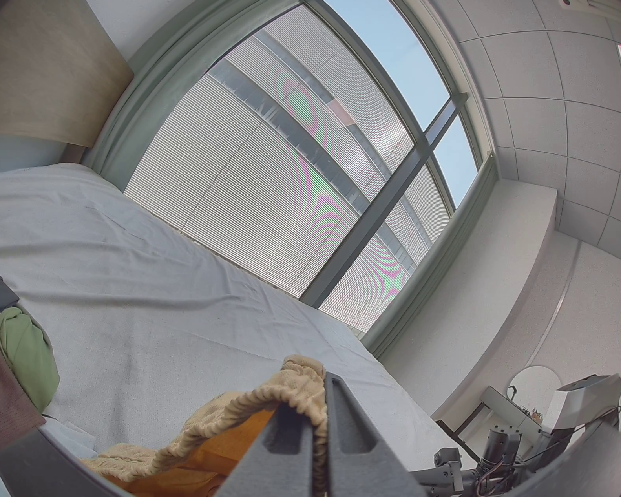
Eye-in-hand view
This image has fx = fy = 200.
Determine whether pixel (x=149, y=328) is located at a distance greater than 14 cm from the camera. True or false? True.
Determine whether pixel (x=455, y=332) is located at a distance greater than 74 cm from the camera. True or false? True.
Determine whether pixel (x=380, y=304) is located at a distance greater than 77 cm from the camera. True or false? True.
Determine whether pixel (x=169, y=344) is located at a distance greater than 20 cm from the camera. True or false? True.
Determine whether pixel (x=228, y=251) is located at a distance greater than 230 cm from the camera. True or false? False.
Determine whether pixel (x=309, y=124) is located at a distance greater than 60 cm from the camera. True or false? True.
